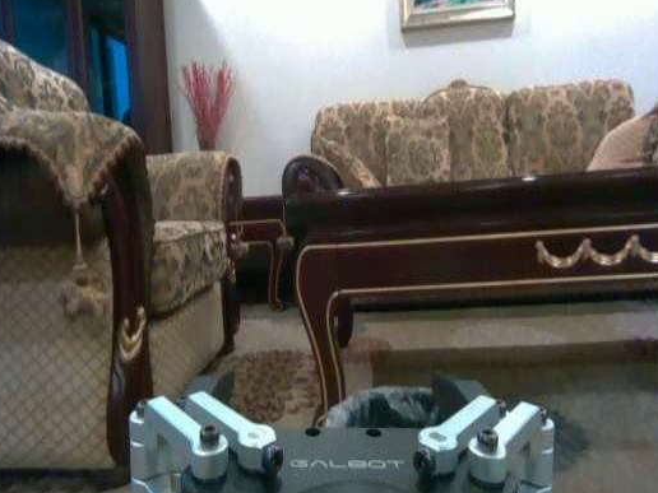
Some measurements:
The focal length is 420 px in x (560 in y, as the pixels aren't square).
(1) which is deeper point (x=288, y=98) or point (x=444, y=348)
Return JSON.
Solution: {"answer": "point (x=288, y=98)"}
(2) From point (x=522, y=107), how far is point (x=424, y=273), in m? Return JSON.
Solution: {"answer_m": 2.01}
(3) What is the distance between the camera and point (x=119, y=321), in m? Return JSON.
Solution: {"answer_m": 0.95}
